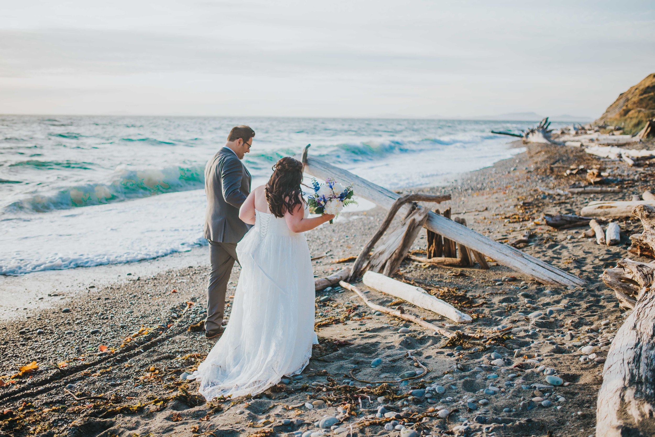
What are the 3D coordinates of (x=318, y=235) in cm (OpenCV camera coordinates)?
(-21, 41, 999)

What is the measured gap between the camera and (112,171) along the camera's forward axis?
57.5 feet

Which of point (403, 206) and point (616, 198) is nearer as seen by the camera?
point (403, 206)

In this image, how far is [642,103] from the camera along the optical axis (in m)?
33.6

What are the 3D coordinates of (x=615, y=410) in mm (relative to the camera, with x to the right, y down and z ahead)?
(1670, 1115, 2400)

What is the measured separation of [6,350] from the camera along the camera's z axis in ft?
15.8

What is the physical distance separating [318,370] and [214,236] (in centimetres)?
197

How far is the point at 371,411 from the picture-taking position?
3129 mm

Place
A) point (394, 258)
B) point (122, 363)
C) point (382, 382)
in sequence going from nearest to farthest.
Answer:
point (382, 382) < point (122, 363) < point (394, 258)

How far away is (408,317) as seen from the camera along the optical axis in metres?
4.88

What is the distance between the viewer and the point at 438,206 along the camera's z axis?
995 centimetres

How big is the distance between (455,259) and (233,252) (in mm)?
3580

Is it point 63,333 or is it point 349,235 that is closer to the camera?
point 63,333

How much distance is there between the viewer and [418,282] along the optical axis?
20.3 ft

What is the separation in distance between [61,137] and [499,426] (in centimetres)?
3418

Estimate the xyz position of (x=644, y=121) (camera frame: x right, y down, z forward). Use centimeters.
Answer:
(2076, -635, 2712)

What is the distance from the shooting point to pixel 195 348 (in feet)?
15.7

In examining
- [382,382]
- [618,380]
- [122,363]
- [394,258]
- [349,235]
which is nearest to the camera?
[618,380]

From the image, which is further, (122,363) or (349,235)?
(349,235)

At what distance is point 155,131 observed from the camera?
1673 inches

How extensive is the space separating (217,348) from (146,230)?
277 inches

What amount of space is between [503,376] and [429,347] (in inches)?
33.8

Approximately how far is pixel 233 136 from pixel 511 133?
33.7 m
